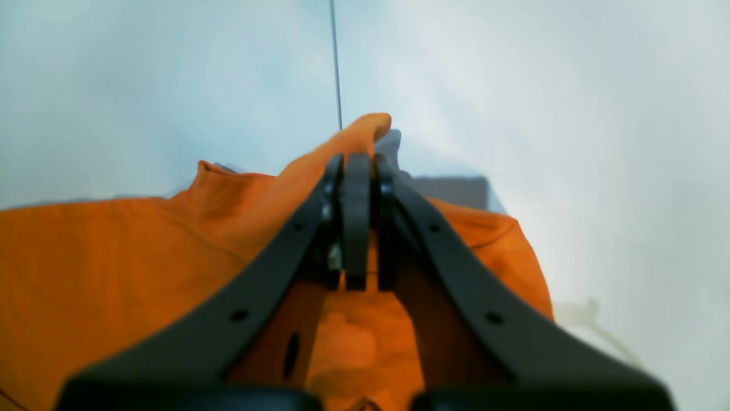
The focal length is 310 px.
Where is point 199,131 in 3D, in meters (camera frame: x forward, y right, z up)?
(0.188, -0.100, 0.045)

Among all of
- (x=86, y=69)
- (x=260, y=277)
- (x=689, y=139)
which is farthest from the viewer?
(x=86, y=69)

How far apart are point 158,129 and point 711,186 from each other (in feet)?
0.978

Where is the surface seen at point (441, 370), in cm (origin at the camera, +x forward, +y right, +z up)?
(7.3, 1.8, -3.9)

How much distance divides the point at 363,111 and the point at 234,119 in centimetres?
7.7

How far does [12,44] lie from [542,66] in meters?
0.329

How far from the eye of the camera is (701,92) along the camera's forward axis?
0.455 feet

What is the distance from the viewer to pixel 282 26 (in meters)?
0.168

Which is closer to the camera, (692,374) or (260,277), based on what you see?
(260,277)

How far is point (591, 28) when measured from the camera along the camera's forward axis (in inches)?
5.62

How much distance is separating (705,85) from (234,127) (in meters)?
0.235

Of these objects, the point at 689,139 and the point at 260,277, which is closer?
the point at 260,277

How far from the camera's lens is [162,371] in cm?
4.5

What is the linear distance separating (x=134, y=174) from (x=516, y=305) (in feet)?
0.762

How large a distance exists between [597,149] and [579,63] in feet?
0.136

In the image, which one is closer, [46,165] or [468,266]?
[468,266]

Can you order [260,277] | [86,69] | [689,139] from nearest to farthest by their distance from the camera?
[260,277] < [689,139] < [86,69]

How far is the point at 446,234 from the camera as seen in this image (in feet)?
0.265

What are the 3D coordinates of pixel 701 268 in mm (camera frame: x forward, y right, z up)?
(151, 165, -31)

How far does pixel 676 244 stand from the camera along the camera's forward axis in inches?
5.96

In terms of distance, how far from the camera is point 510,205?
6.41 inches

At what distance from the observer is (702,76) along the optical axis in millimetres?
138

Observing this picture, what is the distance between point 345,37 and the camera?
16.3 centimetres
